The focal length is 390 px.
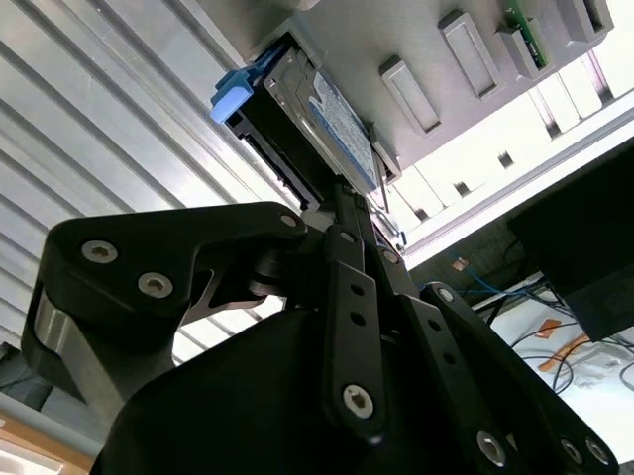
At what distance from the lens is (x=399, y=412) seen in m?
0.074

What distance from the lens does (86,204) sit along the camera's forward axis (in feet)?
1.144

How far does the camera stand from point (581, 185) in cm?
112.9

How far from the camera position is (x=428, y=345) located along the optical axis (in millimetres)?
85

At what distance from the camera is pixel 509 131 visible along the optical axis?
30.0 cm

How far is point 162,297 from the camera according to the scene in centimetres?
7.3

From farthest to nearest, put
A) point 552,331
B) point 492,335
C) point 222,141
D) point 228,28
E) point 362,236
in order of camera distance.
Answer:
1. point 552,331
2. point 222,141
3. point 228,28
4. point 362,236
5. point 492,335

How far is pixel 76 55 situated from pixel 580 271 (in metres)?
1.102

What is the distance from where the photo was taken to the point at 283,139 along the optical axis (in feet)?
0.500

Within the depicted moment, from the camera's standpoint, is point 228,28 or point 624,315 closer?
point 228,28

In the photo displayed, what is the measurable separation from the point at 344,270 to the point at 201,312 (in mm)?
38

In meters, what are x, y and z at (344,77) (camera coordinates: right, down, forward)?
(0.020, -0.112, 0.276)

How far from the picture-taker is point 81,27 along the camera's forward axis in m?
0.273

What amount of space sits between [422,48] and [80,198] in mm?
308

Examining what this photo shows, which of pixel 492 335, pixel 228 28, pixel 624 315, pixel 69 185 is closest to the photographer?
pixel 492 335

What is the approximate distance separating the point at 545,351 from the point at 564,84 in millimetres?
1367

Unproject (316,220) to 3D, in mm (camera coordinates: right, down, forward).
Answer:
(0, -5, 134)

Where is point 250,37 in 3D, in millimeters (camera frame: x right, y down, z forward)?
(-45, -136, 268)

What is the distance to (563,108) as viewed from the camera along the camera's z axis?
28.9cm

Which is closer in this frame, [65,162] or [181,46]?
[181,46]

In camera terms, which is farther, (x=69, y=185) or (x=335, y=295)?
(x=69, y=185)

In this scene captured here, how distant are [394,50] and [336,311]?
236mm

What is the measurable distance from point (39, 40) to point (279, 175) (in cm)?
24.7
